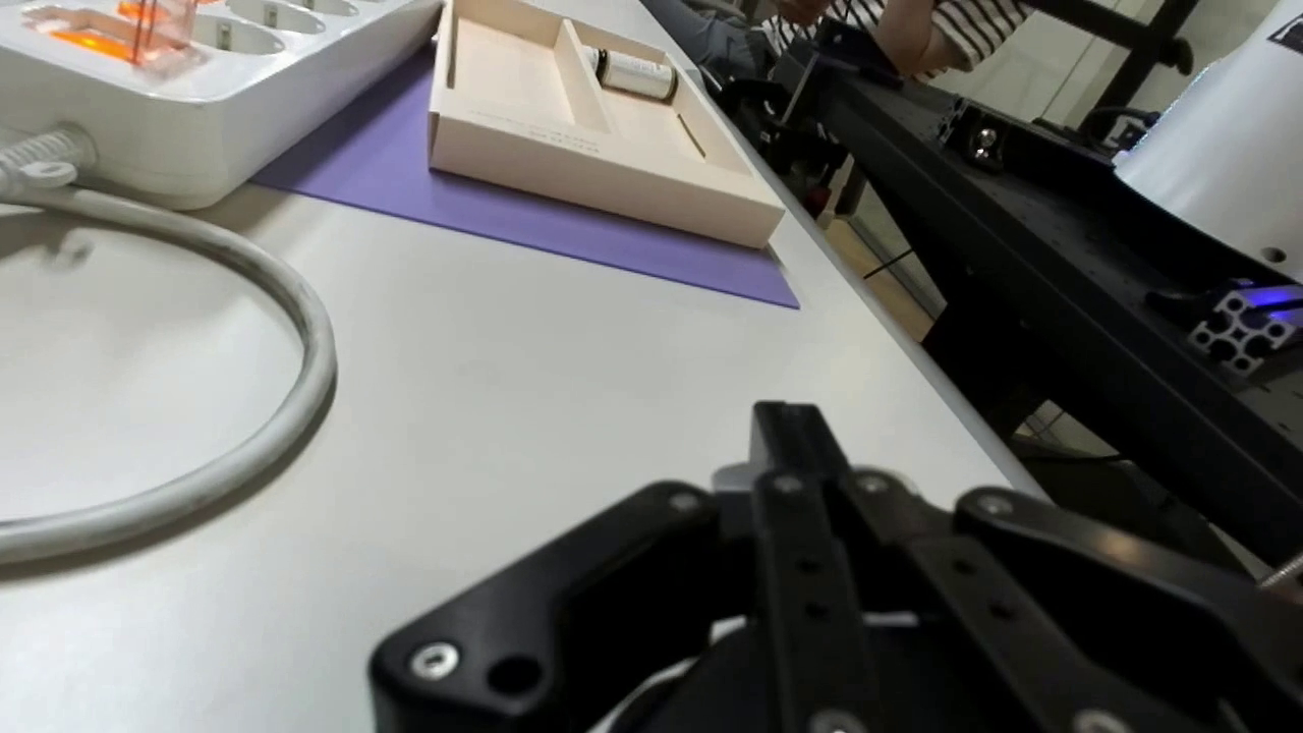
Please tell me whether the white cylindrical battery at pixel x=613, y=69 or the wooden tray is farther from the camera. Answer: the white cylindrical battery
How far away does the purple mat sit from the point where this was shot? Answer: 33 centimetres
